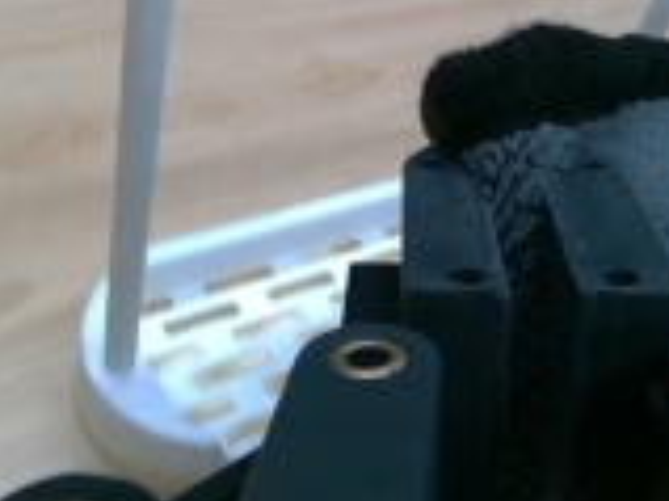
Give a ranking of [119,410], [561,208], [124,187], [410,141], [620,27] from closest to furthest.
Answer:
[561,208] → [124,187] → [119,410] → [410,141] → [620,27]

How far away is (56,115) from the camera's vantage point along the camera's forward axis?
0.324m

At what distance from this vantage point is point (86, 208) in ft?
0.972

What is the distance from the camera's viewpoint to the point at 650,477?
3.00 inches

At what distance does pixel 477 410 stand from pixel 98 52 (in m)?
0.308

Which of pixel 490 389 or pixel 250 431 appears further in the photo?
pixel 250 431

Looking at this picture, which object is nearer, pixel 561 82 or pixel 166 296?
pixel 561 82

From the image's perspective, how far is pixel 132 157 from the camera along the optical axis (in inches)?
6.85

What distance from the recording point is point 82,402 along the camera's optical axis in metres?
0.235

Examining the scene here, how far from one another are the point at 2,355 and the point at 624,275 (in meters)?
0.210

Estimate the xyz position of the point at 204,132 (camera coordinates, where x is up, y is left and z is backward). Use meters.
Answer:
(0.043, 0.046, -0.333)

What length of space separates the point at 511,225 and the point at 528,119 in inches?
0.54

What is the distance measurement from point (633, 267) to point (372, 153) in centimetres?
26.7

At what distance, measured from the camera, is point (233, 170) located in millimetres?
321

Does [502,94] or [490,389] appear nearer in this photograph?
[490,389]

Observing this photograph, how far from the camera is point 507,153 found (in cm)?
9.8

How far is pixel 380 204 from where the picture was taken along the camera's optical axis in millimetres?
291

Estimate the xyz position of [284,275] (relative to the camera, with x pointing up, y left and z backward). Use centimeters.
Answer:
(-0.7, 1.4, -27.4)

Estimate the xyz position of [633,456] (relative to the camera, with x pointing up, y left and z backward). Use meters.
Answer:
(-0.017, -0.025, -0.077)

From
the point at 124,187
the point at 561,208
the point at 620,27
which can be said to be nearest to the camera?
the point at 561,208

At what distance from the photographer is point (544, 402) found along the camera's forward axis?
0.290 feet

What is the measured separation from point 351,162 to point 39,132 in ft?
0.355

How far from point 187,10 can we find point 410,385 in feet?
1.130
